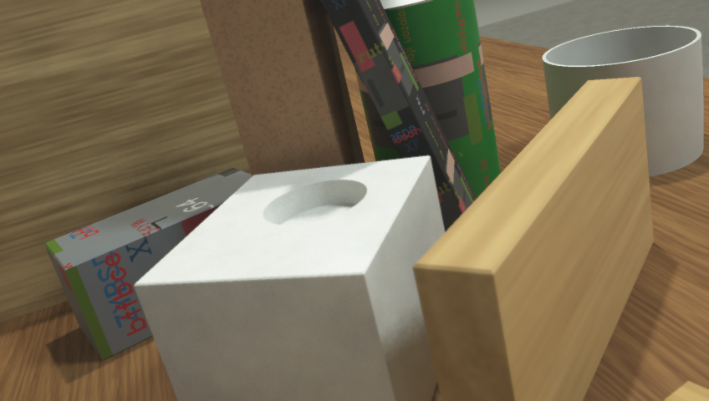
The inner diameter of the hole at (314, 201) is 1.5 in.
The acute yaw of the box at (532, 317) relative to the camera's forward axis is 37 deg.
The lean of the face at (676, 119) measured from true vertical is 1 deg.
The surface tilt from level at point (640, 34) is 90 deg.
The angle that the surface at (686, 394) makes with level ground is 0 deg.
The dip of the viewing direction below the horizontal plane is 21 deg.
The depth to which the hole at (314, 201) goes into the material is 0.4 in.
